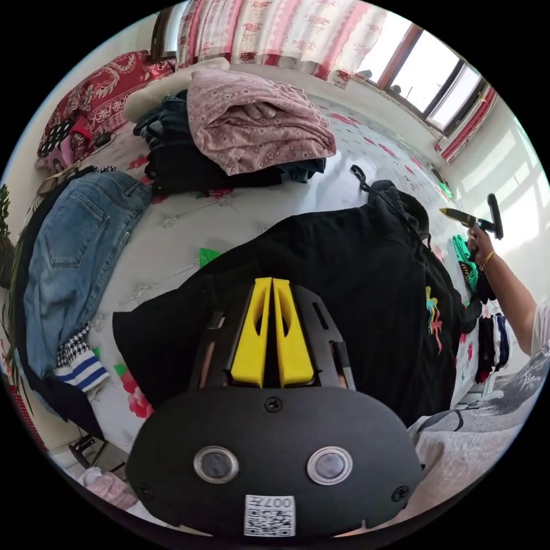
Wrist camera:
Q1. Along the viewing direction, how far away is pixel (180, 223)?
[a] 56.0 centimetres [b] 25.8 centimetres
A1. b

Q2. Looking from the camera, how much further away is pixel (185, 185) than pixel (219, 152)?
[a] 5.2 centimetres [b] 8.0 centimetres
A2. b

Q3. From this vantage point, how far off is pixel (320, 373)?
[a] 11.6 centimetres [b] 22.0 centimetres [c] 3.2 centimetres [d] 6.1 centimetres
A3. d

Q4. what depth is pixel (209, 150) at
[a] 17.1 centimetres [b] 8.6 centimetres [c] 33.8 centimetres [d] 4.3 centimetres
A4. a

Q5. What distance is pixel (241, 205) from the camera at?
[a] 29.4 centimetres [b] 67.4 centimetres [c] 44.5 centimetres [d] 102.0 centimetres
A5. a

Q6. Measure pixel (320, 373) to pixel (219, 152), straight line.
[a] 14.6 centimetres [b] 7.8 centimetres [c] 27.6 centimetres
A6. c

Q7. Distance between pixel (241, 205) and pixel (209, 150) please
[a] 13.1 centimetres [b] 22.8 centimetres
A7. a

